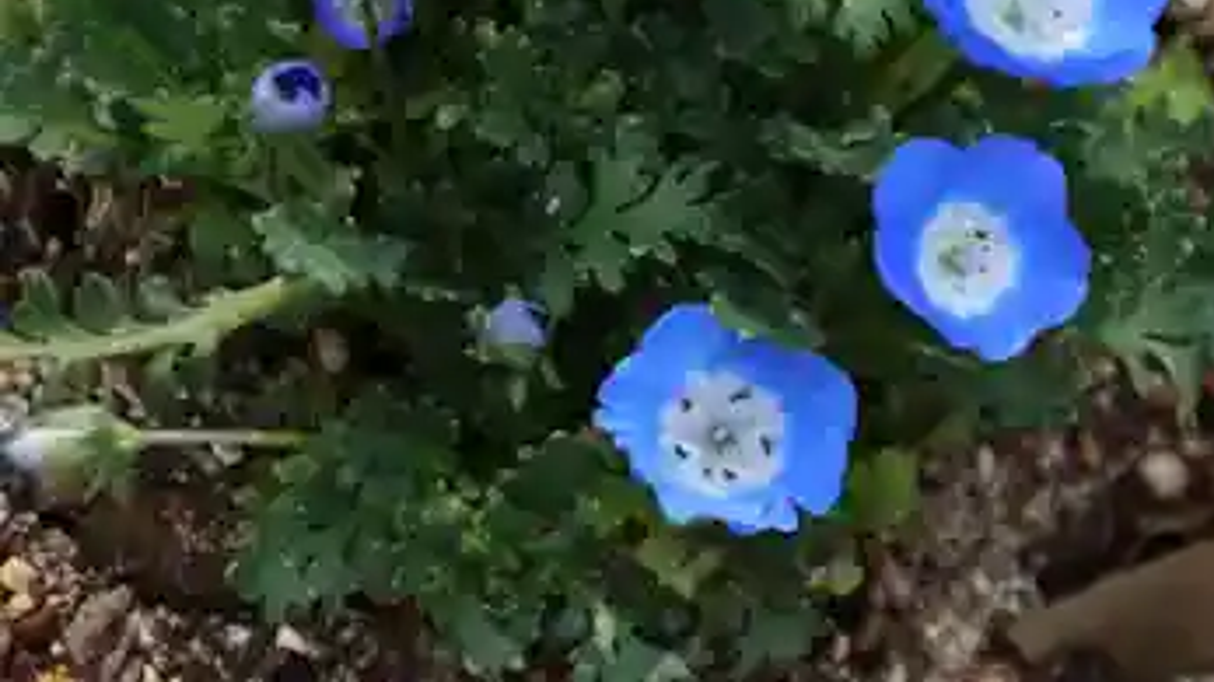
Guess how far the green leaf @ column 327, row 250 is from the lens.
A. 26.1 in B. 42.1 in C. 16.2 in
C
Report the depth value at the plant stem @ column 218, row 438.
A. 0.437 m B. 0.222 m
A
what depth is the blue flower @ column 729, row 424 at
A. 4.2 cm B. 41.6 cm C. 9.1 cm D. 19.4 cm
B
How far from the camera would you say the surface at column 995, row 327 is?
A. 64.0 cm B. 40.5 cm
B
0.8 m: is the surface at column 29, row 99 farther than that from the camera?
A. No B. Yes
A
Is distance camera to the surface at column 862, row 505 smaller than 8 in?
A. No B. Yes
A
